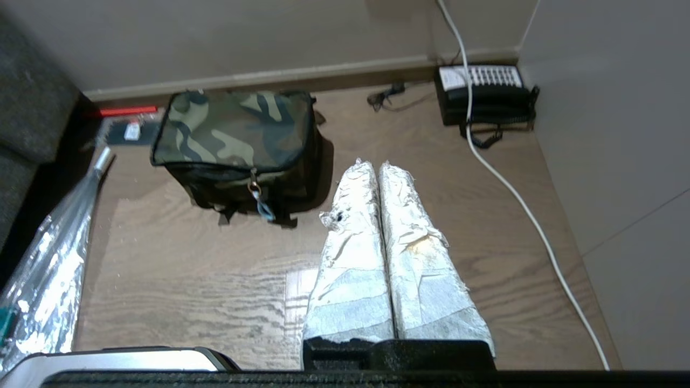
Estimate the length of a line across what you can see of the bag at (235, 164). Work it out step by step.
Actual size ~ 26.6 cm
Endpoints: (235, 211), (236, 92)
Apparent size = sqrt((236 - 235)**2 + (211 - 92)**2) = 119 px
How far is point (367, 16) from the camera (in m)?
0.779
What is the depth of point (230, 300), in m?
0.716
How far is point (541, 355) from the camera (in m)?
0.620
